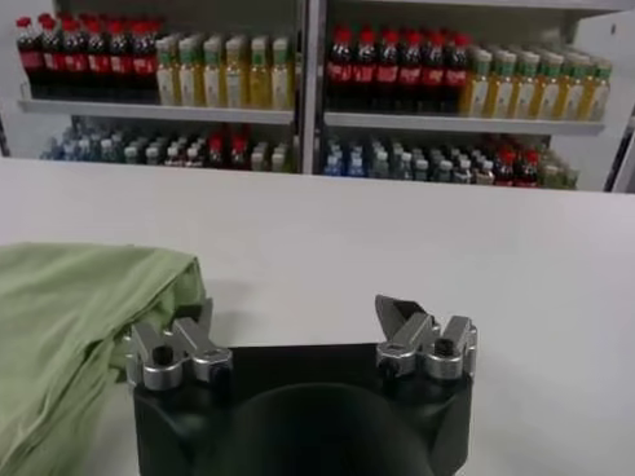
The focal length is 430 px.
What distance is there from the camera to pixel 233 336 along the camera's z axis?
306 millimetres

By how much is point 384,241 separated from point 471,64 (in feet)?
3.711

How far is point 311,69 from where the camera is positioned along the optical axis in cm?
119.9

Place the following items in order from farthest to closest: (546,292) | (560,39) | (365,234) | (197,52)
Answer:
(560,39) → (197,52) → (365,234) → (546,292)

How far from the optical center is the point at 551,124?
137.2 cm

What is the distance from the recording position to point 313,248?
42.2 cm

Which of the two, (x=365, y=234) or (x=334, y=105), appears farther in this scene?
(x=334, y=105)

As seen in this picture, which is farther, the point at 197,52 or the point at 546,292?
the point at 197,52

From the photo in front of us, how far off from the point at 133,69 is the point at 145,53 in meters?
0.061

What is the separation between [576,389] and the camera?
0.278 meters

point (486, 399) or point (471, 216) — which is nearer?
point (486, 399)

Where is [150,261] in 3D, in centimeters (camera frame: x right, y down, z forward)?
(-12.3, 1.8, 30.8)

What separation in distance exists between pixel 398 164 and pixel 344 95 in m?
0.287

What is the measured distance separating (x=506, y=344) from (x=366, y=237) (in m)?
0.179

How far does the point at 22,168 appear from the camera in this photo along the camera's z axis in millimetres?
573

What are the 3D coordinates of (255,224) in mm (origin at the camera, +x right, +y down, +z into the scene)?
(-67, -15, 460)

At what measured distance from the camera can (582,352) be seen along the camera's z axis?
0.311 meters

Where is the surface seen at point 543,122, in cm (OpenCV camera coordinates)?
(71.4, -36.5, 137.0)

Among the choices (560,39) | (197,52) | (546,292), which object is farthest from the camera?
(560,39)

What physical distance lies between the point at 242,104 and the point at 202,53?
20.1 cm

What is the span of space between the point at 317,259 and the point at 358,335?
10.9 cm

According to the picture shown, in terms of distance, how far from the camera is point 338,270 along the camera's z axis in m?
0.390

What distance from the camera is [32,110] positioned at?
1.342m
